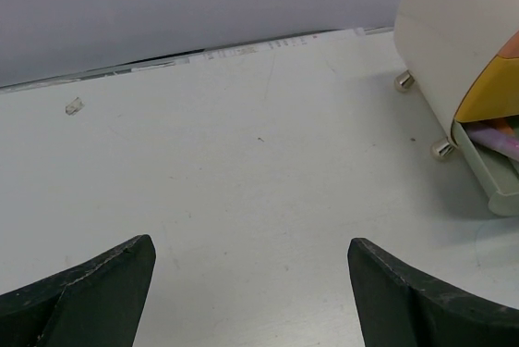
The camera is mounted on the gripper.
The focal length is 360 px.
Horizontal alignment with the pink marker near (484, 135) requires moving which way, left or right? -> right
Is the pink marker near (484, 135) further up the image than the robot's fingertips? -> yes
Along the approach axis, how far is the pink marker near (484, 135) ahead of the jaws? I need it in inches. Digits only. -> 10.2
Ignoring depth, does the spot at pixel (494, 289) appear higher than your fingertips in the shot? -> no
